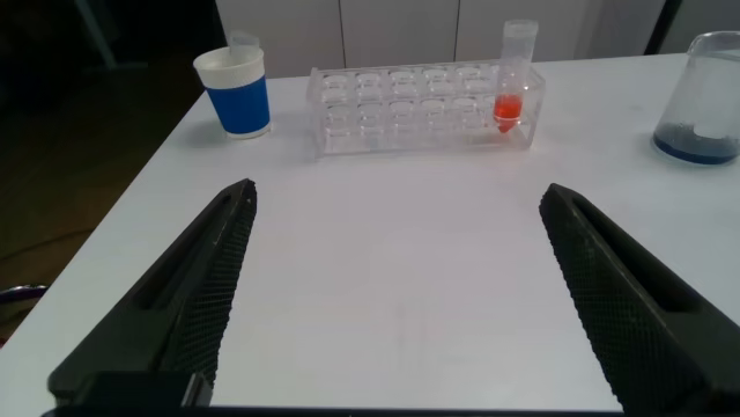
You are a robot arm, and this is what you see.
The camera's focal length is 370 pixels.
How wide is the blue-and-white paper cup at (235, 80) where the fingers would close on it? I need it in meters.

approx. 0.063 m

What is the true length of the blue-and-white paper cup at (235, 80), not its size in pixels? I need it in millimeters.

approx. 107 mm

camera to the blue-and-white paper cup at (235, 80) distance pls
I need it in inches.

approx. 16.0 in

